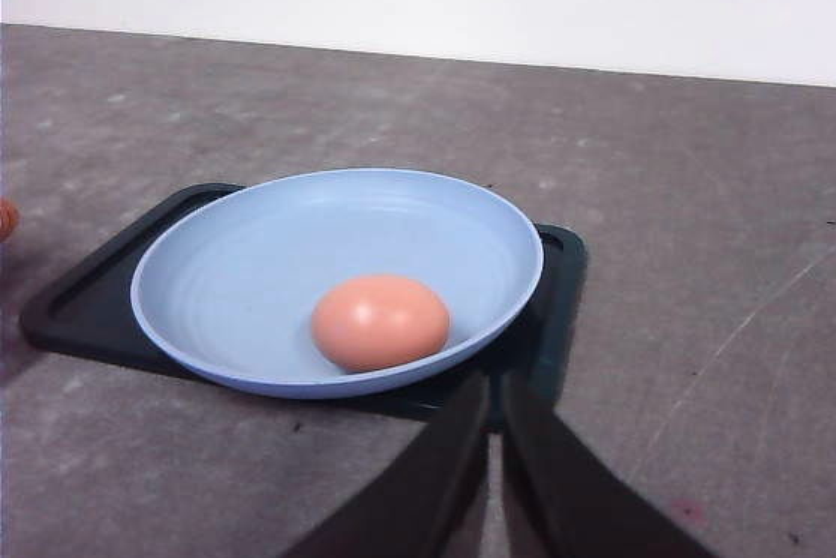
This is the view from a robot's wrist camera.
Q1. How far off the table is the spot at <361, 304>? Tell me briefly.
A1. Its height is 44 mm.

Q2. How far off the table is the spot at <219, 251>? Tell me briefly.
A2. It's 16 mm up.

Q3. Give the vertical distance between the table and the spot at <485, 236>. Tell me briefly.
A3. It's 17 mm up.

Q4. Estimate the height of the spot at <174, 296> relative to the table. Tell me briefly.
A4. Its height is 18 mm.

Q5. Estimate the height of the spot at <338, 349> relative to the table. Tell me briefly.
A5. Its height is 29 mm.

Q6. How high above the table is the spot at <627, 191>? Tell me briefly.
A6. It's 0 mm up.

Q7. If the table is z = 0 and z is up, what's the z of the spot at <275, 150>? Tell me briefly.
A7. It's 0 mm up.

